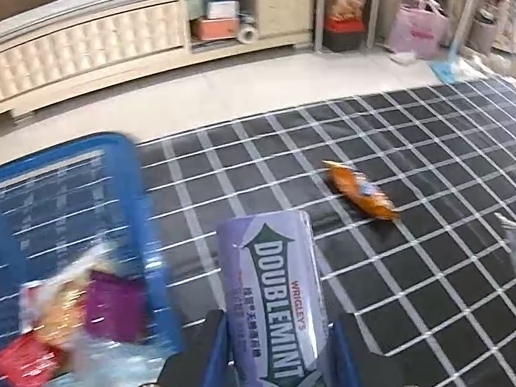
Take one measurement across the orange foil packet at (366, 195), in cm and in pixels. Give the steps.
Actual size ≈ 10.5 cm
Edge pixels: (325, 162), (395, 219)
Size in pixels = √((395 − 325)² + (219 − 162)²) = 90 px
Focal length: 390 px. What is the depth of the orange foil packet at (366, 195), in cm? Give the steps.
Distance from the camera = focal length × actual size ÷ size in pixels = 390 × 10.5 ÷ 90 = 45.5 cm
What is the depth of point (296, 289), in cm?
11.1
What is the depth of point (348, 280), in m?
0.36
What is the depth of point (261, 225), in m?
0.12
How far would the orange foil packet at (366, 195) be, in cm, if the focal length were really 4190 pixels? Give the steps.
Distance from the camera = focal length × actual size ÷ size in pixels = 4190 × 10.5 ÷ 90 = 488.8 cm
